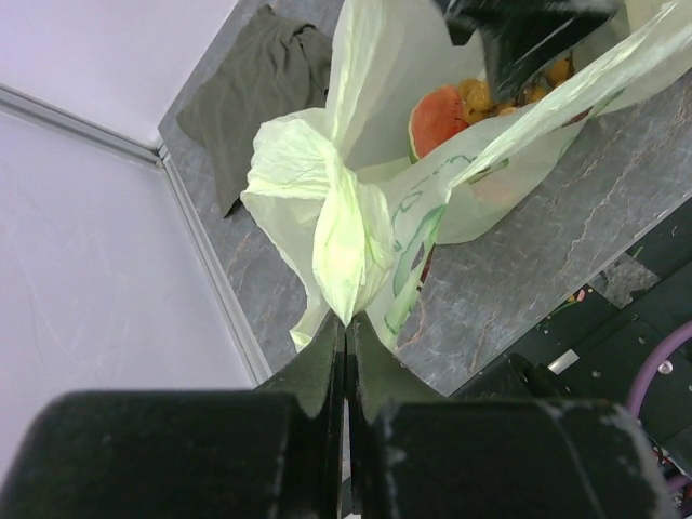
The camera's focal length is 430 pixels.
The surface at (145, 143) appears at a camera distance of 32 in.
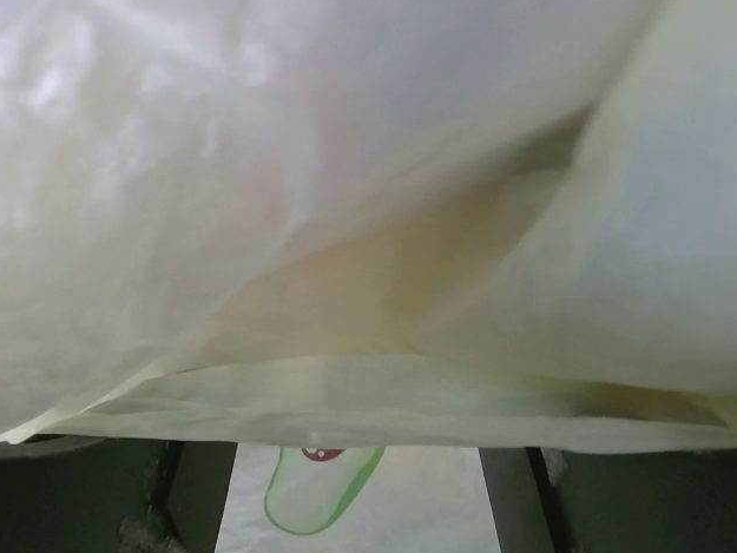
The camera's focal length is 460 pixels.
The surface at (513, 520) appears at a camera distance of 4 in.
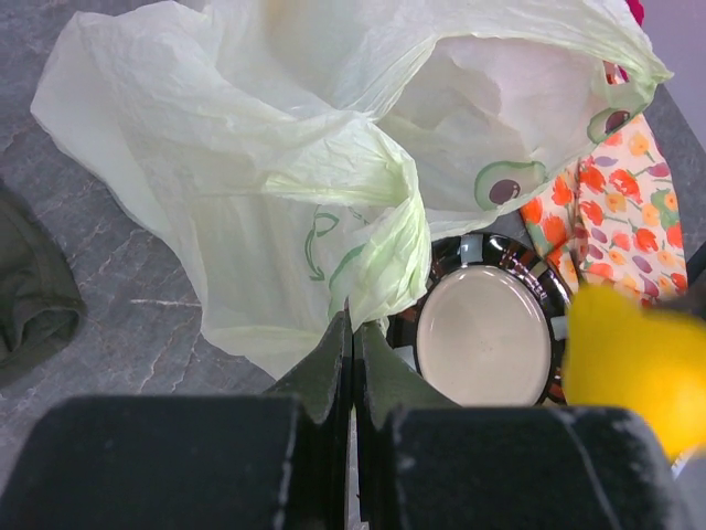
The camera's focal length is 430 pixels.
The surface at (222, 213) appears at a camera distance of 8 in.
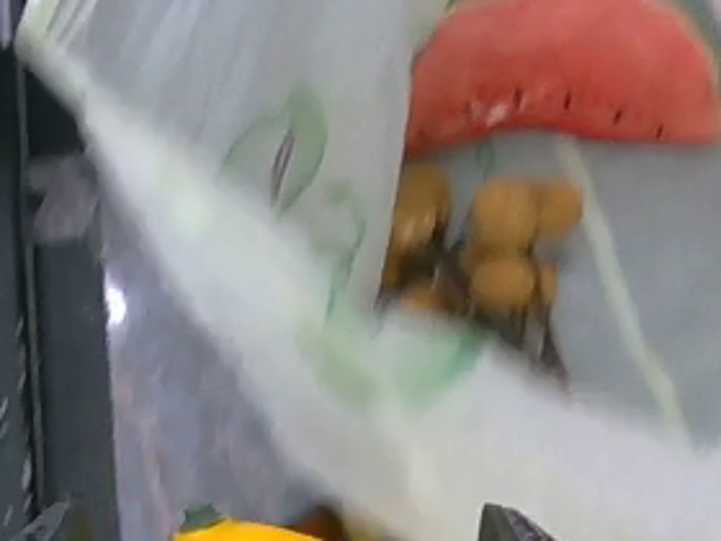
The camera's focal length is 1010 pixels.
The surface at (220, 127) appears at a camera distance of 10 in.
